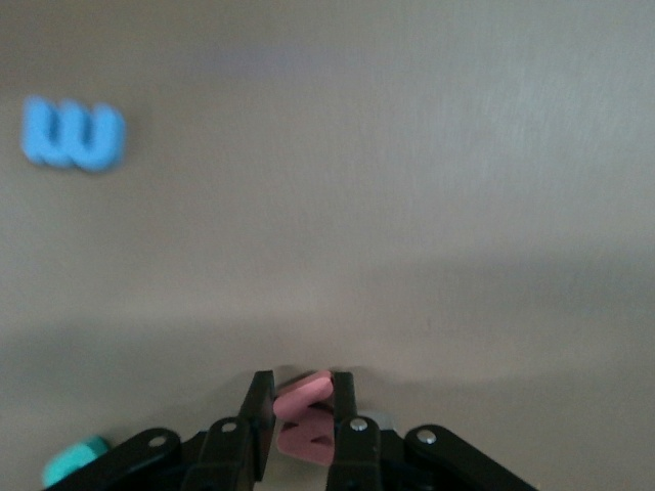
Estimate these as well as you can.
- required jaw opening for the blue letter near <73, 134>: 1 inch
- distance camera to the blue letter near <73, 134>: 6 inches
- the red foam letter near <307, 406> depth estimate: 6 inches
